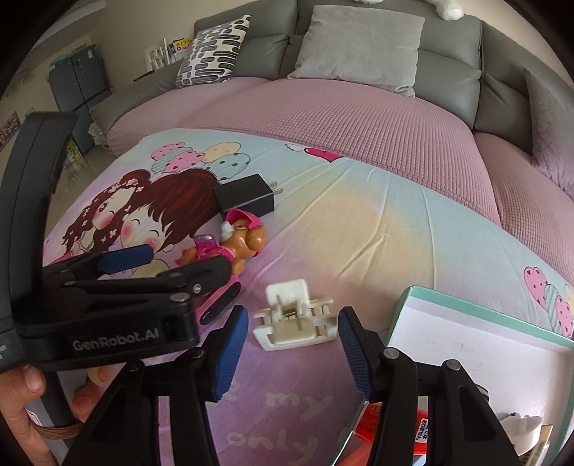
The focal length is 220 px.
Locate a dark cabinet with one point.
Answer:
(77, 82)

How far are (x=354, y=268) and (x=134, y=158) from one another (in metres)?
0.441

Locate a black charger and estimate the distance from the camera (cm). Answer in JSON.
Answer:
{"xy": [248, 197], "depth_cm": 19.3}

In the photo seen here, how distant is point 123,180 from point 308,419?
41.6cm

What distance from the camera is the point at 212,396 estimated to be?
0.060 metres

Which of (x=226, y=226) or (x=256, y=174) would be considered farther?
(x=256, y=174)

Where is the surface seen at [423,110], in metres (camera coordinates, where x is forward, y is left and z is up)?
(0.394, -0.335, 0.361)

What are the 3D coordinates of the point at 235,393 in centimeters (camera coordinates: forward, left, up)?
(12.9, 3.9, -9.8)

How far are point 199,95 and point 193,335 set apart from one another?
0.878 meters

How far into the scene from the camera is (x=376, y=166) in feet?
0.841

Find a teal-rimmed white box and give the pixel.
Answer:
(477, 344)

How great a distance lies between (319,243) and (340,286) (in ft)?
0.142

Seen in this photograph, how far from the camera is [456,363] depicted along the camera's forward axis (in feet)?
0.204

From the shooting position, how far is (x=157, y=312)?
64 millimetres

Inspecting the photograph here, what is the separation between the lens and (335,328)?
13.2cm

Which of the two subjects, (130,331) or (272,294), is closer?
(130,331)

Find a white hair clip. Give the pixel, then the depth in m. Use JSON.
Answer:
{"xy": [292, 318], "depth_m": 0.117}

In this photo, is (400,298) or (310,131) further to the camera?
(310,131)

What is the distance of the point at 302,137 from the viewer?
0.321 metres

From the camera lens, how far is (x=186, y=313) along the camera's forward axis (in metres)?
0.068

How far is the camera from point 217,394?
0.062 m
